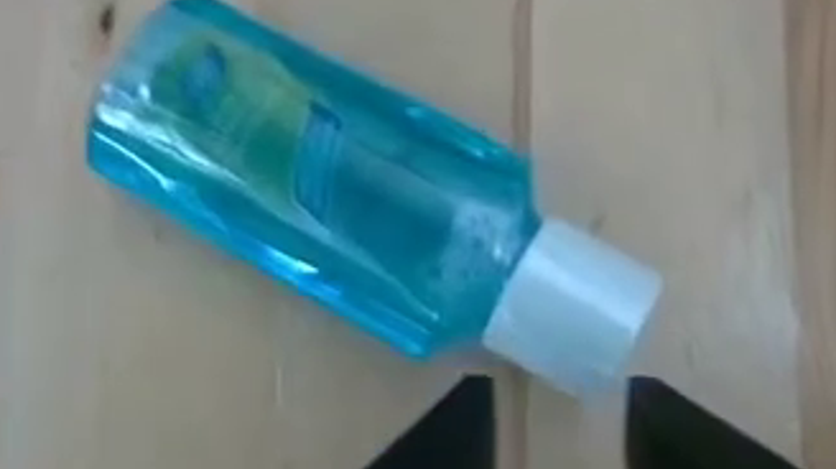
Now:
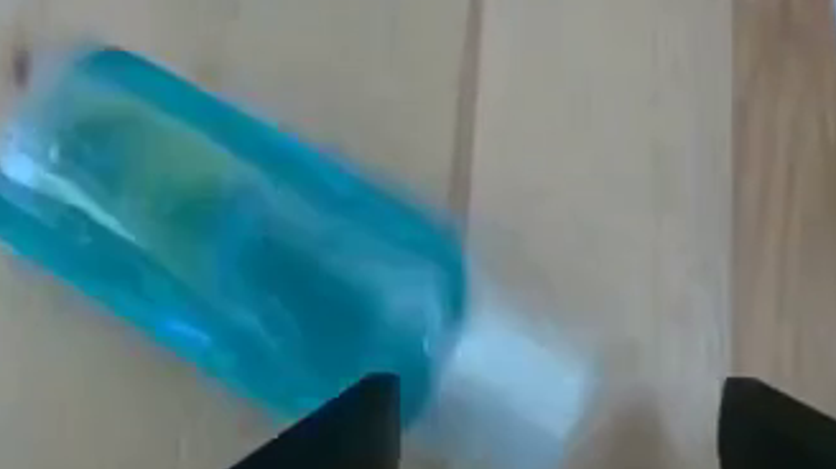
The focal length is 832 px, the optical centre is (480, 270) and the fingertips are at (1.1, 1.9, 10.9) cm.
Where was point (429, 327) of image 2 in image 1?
[499, 233]
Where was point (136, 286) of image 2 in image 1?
[230, 210]
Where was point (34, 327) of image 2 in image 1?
[139, 258]
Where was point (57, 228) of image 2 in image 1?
[156, 160]
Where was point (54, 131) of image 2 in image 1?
[147, 71]
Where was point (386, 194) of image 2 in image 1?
[451, 115]
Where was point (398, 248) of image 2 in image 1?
[469, 163]
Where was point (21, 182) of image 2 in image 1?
[121, 120]
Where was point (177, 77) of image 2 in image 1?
[253, 20]
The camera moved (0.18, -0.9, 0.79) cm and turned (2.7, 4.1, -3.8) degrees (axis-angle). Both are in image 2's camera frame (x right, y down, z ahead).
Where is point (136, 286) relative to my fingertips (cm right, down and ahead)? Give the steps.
Match in image 1: (230, 210)
Lens distortion: small
With the camera's turn undone = (230, 210) rotated by (-2.7, -4.1, 3.8) degrees = (168, 230)
Parallax in y = 230 - 286 = -56 px
Pixels from centre = 230 - 270 = -40 px
Depth = (focal length * move down - pixels from centre * move ahead) / parallax = (832 * (-0.9) - (-40) * 0.79) / (-56) = (-748.8 - (-31.6)) / (-56) = -717.2 / (-56) = 12.8 cm
Right of the camera = (x - centre x) * depth / focal length = (136 - 480) * 12.8 / 832 = -5.3 cm
Down from the camera = (y - centre y) * depth / focal length = (286 - 270) * 12.8 / 832 = 0.2 cm
From the fingertips = (right, down, depth) - fingertips = (-5.3, 0.2, 12.8) - (1.1, 1.9, 10.9) = (-6.4, -1.7, 1.9) cm
Between the fingers? no
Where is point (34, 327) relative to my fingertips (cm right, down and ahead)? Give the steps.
Match in image 1: (139, 258)
Lens distortion: small
With the camera's turn undone = (139, 258) rotated by (-2.7, -4.1, 3.8) degrees = (68, 272)
Parallax in y = 272 - 327 = -55 px
Pixels from centre = 272 - 270 = 2 px
Depth = (focal length * move down - pixels from centre * move ahead) / parallax = (832 * (-0.9) - 2 * 0.79) / (-55) = (-748.8 - 1.58) / (-55) = -750.38 / (-55) = 13.6 cm
Right of the camera = (x - centre x) * depth / focal length = (34 - 480) * 13.6 / 832 = -7.3 cm
Down from the camera = (y - centre y) * depth / focal length = (327 - 270) * 13.6 / 832 = 0.9 cm
From the fingertips = (right, down, depth) - fingertips = (-7.3, 0.9, 13.6) - (1.1, 1.9, 10.9) = (-8.4, -1.0, 2.7) cm
Between the fingers? no
